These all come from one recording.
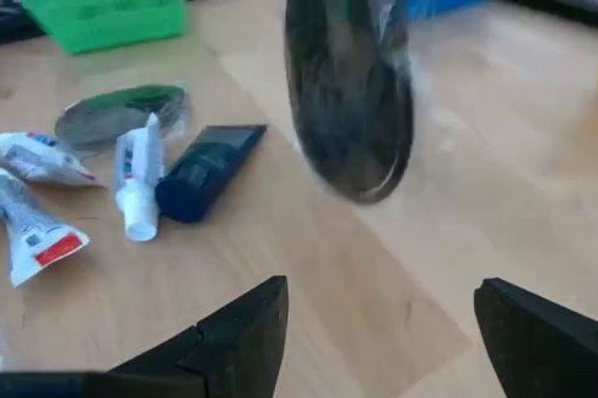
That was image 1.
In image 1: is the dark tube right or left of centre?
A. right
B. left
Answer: B
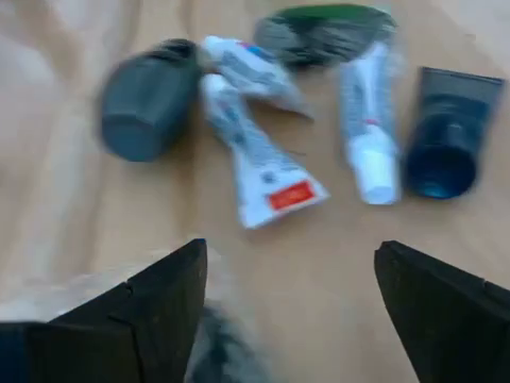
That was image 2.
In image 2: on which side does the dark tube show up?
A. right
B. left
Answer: A
